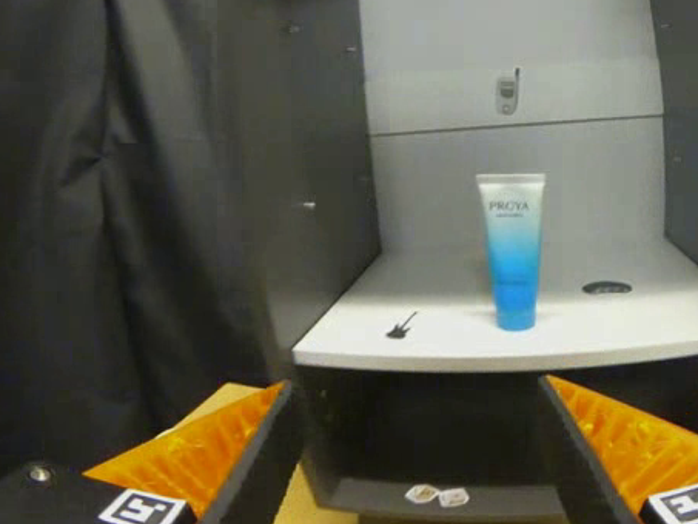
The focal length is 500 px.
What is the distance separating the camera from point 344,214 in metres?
0.482

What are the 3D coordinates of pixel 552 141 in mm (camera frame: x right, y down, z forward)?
(220, -147, 502)

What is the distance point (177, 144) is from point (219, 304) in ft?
1.144

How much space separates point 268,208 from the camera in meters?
0.347

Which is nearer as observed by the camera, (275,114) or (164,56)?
(275,114)

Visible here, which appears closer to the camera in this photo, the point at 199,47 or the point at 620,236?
the point at 620,236

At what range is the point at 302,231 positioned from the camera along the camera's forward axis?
1.309ft

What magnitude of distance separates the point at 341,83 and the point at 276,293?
25.9cm

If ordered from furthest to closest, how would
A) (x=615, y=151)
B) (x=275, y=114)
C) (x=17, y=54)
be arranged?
1. (x=17, y=54)
2. (x=615, y=151)
3. (x=275, y=114)

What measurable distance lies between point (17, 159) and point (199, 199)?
38.1 cm

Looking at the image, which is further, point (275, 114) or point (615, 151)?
point (615, 151)

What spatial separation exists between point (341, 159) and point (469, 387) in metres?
0.353

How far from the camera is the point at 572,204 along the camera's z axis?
519 mm

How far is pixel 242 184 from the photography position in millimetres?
315

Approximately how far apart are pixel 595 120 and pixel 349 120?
26.8cm

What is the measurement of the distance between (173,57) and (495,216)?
812mm

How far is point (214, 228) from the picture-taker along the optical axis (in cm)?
90.1

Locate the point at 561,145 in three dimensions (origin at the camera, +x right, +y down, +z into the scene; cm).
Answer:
(23.0, -14.1, 50.0)

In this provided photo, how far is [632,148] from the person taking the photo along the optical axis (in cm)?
47.5

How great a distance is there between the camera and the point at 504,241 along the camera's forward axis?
0.347 m

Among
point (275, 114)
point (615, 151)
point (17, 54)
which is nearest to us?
point (275, 114)

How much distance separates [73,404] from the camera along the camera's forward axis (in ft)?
2.852

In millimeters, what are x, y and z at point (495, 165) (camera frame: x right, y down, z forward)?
(161, -120, 530)
